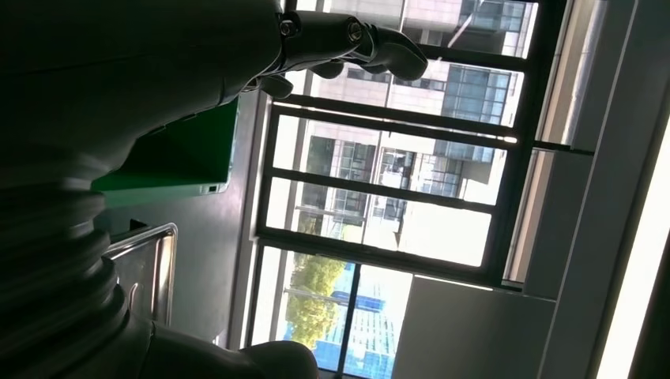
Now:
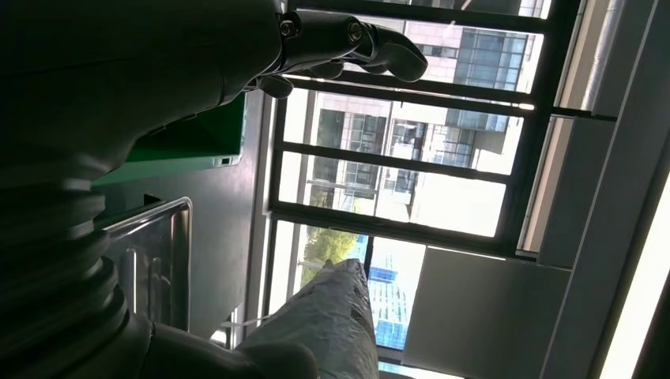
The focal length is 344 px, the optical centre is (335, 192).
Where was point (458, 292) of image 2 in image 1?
[445, 322]
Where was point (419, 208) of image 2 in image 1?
[407, 236]
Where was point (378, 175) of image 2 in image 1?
[367, 203]
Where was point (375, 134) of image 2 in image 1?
[365, 162]
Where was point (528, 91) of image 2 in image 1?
[511, 125]
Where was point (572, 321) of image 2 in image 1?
[559, 353]
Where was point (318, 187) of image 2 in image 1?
[307, 213]
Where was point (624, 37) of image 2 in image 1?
[598, 78]
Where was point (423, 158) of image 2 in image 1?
[411, 186]
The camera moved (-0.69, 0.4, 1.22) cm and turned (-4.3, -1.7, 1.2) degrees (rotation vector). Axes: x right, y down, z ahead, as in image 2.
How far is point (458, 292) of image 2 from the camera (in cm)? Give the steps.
In image 1: (445, 322)
Lens distortion: small
Without the rotation = (445, 322) rotated by (4.3, 1.7, -1.2) degrees = (456, 292)
Parallax in x = 456 − 458 = -2 px, too small to triangulate
Depth by eye ≈ 203.0 cm
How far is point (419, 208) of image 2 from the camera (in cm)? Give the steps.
In image 1: (407, 236)
Lens distortion: small
Without the rotation = (407, 236) rotated by (4.3, 1.7, -1.2) degrees = (418, 209)
Parallax in x = 418 − 419 = -1 px, too small to triangulate
Depth by eye ≈ 201.5 cm
